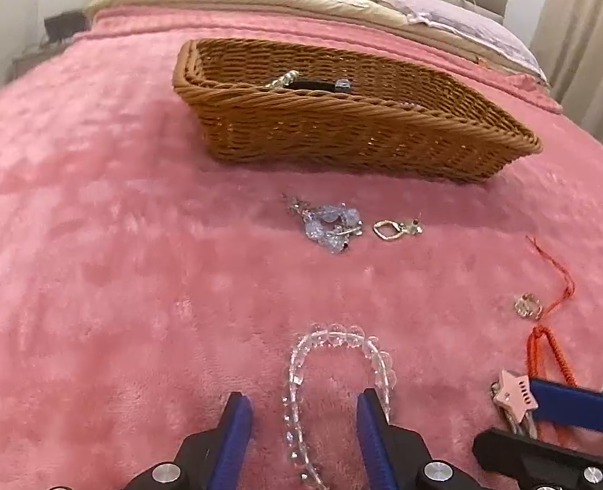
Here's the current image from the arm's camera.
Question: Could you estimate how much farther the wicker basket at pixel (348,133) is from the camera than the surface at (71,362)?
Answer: 12.2 centimetres

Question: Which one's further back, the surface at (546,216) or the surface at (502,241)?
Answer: The surface at (546,216)

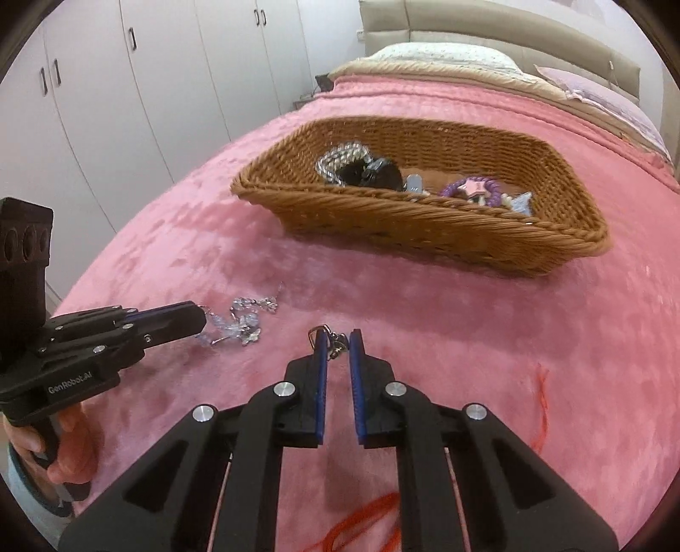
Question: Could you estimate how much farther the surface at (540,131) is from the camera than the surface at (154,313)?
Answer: 29.8 centimetres

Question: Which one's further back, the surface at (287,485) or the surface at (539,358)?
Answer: The surface at (539,358)

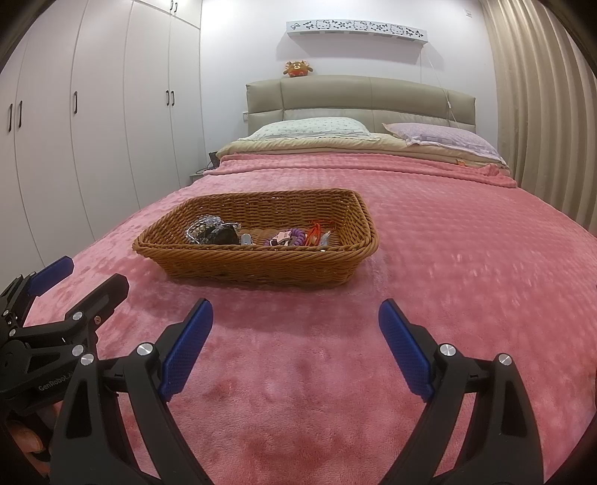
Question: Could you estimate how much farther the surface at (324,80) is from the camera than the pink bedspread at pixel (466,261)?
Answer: 113.3 centimetres

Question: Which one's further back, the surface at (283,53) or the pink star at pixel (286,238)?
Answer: The surface at (283,53)

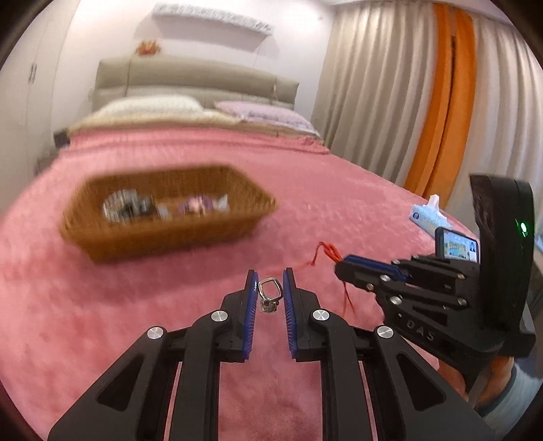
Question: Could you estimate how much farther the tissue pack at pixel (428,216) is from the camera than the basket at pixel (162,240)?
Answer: 27.0 centimetres

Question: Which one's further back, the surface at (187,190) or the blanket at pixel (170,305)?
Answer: The surface at (187,190)

